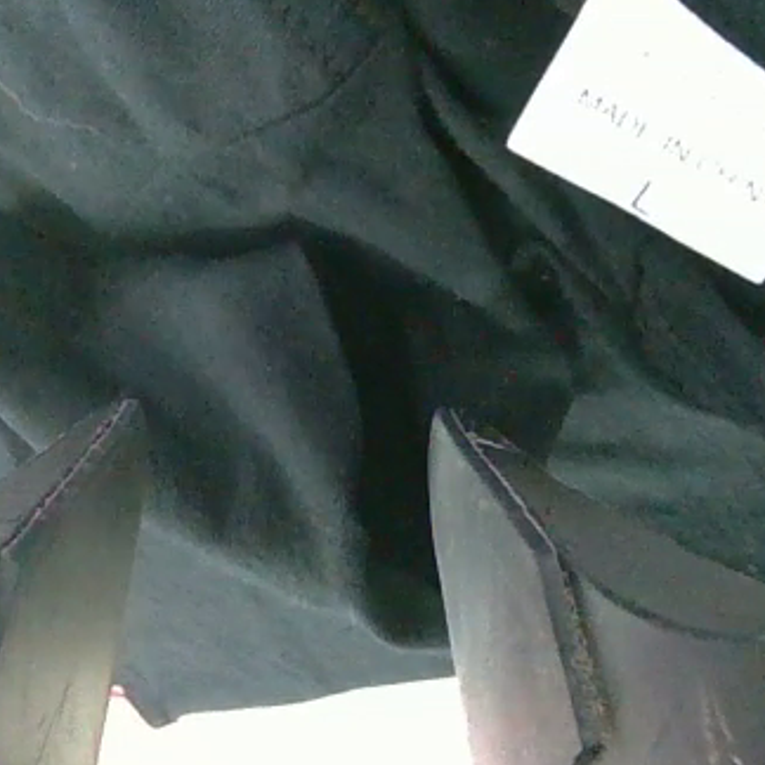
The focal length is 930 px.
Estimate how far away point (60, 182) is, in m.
0.16
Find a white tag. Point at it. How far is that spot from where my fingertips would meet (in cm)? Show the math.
Where the fingertips would meet: at (286, 421), depth ≈ 14.9 cm
White tag: at (681, 114), depth ≈ 9.5 cm
Ahead = object depth - fingertip depth = 9.5 - 14.9 = -5.4 cm
Right of the fingertips ≈ 4.2 cm
Down from the fingertips ≈ -3.8 cm
Distance = √(ahead² + right² + down²) = √((-5.4)² + 4.2² + (-3.8)²) = 7.8 cm
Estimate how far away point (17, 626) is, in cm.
7.9
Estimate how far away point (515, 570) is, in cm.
8.9
